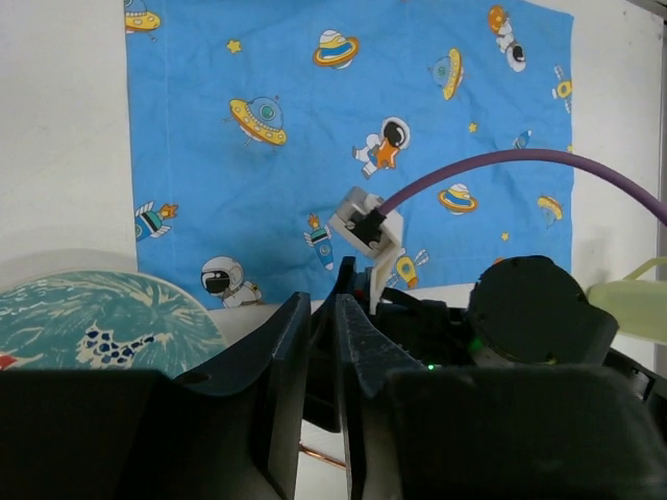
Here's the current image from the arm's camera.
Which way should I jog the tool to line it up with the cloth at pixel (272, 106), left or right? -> left
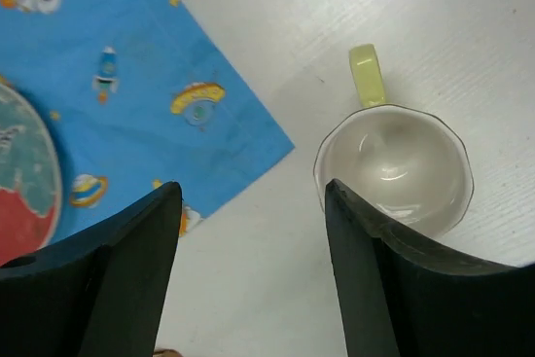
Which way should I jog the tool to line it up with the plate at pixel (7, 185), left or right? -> left
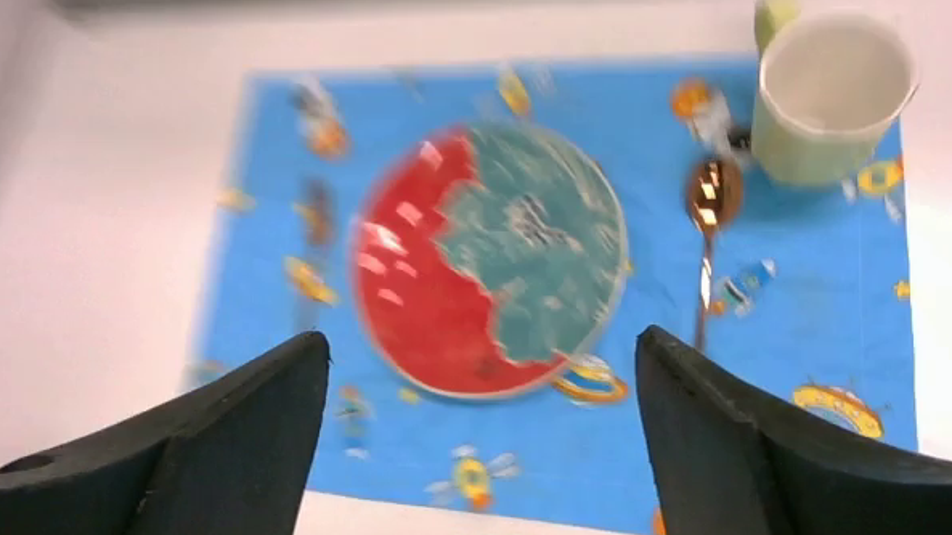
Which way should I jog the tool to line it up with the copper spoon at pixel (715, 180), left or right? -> right
